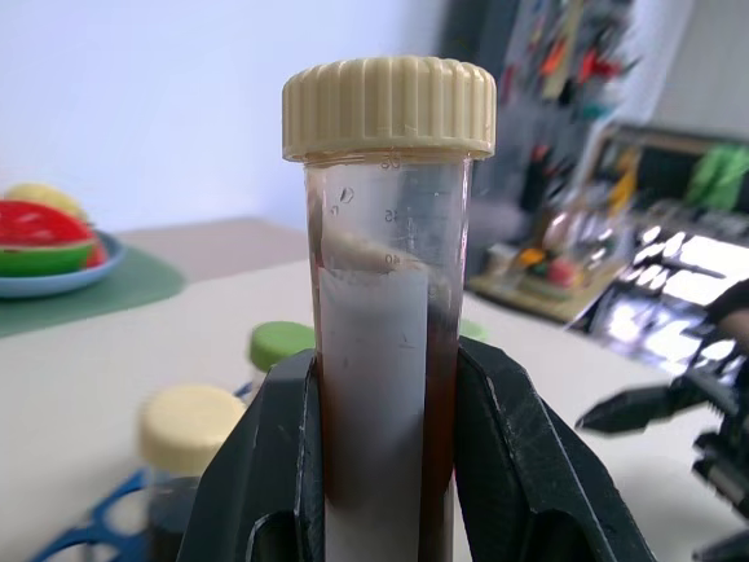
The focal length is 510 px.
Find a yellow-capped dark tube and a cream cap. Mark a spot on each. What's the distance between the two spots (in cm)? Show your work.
Yellow-capped dark tube: pixel (388, 135), depth ≈ 6.9 cm
Cream cap: pixel (400, 102), depth ≈ 6.8 cm
Difference across the image ≈ 0.4 cm
Depth difference = 6.9 − 6.8 = 0.1 cm
Total distance = √(difference across the image² + depth difference²) = √(0.4² + 0.1²) = 0.4 cm
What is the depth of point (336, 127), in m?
0.07
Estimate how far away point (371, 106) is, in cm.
6.8
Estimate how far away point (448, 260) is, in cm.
7.7
